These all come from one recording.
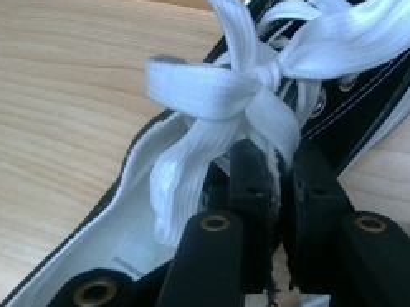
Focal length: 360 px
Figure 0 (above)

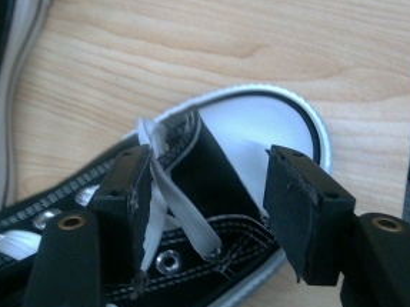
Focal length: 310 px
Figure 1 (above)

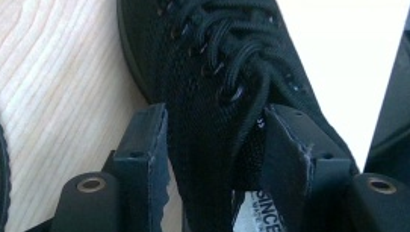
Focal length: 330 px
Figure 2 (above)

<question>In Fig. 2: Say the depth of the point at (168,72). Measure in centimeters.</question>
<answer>The point at (168,72) sits 15.0 centimeters from the camera.</answer>
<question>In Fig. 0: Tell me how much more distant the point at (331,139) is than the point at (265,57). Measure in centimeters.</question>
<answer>The distance from the camera to the point at (331,139) exceeds that to the point at (265,57) by 2.5 centimeters.</answer>
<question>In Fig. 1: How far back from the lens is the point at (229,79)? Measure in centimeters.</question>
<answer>The point at (229,79) has a depth from the camera of 19.4 centimeters.</answer>
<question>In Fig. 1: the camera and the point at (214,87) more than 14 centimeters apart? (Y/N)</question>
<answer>Y</answer>
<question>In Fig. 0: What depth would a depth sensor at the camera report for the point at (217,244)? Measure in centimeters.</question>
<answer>The point at (217,244) lies at roughly 6.7 centimeters from the camera.</answer>
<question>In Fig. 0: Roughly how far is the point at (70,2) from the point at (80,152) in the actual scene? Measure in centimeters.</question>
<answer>Measured in 3D, the distance from the point at (70,2) to the point at (80,152) is 10.5 centimeters.</answer>
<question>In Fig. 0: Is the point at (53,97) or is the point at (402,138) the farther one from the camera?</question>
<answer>Checking the point at (53,97) against the point at (402,138), the farther from the camera turns out to be the point at (53,97).</answer>
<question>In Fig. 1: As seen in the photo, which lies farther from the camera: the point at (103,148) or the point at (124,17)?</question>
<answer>From the camera's viewpoint, the farther of the point at (103,148) and the point at (124,17) is the point at (124,17).</answer>
